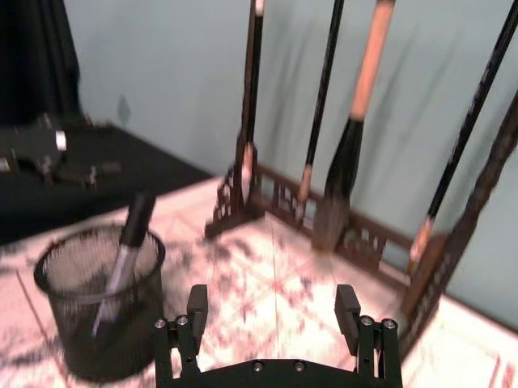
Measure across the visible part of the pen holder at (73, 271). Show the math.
Physical span: about 12.4 cm
Edges: (87, 230), (139, 371)
Span in pixels = sqrt((139 - 87)^2 + (371 - 230)^2) = 150 px
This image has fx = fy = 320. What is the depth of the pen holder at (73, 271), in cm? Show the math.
Depth = focal length * physical span / span in pixels = 320 * 12.4 / 150 = 26.5 cm
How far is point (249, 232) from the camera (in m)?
0.445
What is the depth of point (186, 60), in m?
0.573
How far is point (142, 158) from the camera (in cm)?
63.4
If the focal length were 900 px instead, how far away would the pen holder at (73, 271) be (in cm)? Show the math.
Depth = focal length * physical span / span in pixels = 900 * 12.4 / 150 = 74.4 cm
